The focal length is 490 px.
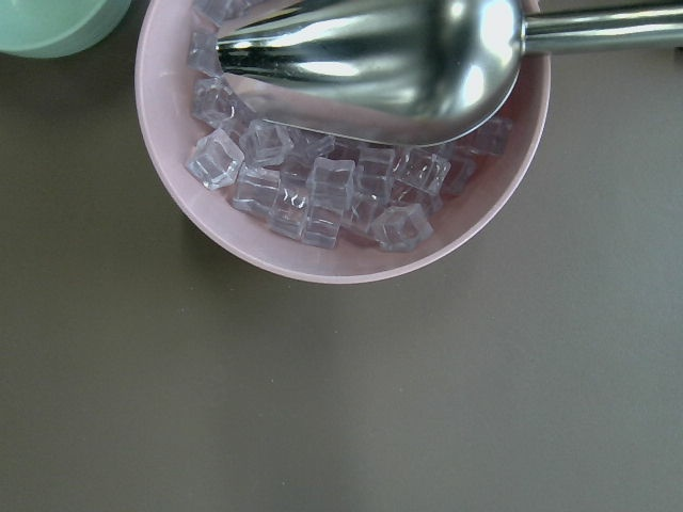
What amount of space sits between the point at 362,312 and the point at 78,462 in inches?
8.73

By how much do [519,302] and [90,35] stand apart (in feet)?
1.05

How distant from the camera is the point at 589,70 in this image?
1.063 feet

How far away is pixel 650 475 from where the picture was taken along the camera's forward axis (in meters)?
0.32

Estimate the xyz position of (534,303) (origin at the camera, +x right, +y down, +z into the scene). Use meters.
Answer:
(0.126, 0.032, 0.325)

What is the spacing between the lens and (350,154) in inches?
10.89

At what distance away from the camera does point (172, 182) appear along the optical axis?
0.24 meters

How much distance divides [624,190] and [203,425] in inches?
12.64

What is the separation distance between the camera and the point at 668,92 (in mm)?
322

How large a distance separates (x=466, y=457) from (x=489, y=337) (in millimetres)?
81

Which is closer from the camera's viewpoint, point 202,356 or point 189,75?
point 189,75

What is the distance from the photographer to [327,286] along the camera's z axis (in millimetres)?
332

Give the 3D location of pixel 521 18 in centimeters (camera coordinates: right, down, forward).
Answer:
(7.8, -10.3, 21.6)

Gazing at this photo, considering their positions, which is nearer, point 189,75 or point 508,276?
point 189,75

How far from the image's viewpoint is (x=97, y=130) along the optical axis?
13.37 inches

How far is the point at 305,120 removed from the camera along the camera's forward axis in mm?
257

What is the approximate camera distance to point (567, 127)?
1.065 feet

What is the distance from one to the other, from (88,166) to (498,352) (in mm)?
306

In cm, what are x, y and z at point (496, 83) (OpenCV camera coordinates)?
(7.1, -7.9, 22.7)

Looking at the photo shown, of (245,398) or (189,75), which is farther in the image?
(245,398)

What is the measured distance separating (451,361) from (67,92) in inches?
12.62
